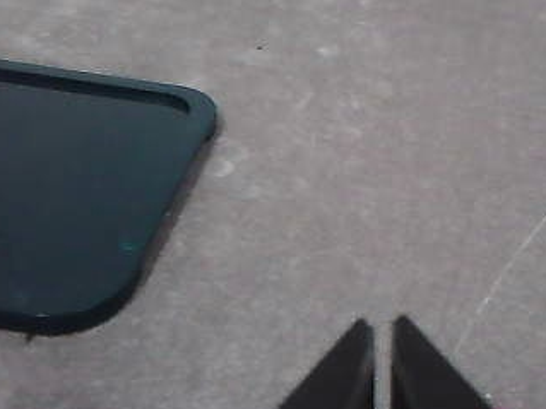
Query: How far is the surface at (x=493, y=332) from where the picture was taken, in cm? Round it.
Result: 28 cm
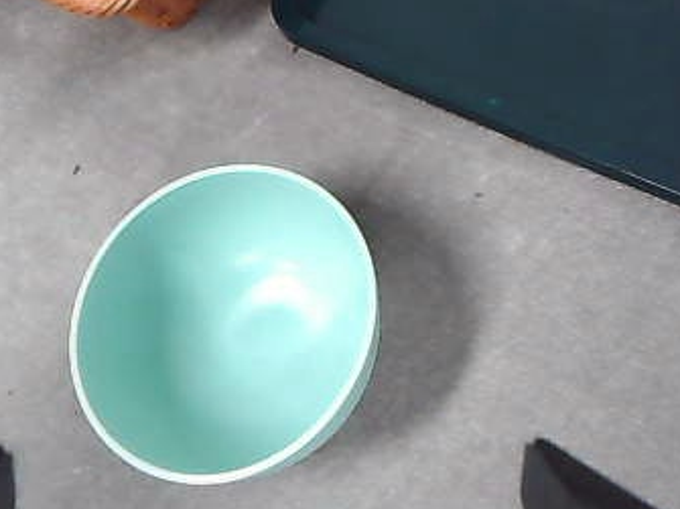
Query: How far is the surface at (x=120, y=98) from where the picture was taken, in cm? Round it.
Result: 45 cm
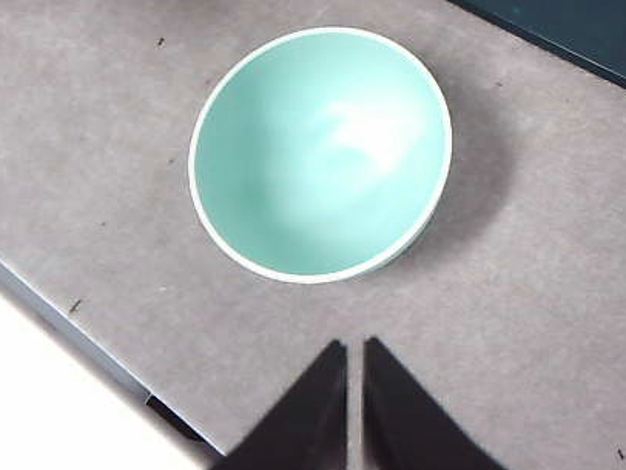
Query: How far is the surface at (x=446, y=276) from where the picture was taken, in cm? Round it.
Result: 33 cm
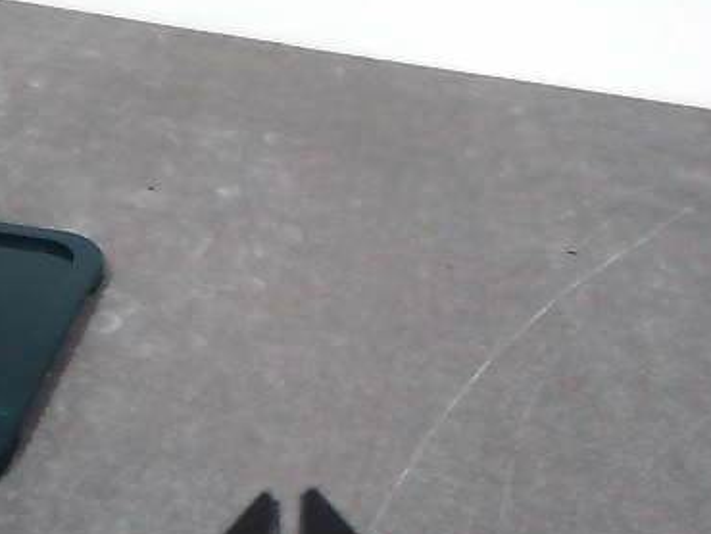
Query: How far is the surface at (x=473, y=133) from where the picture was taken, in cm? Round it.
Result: 60 cm
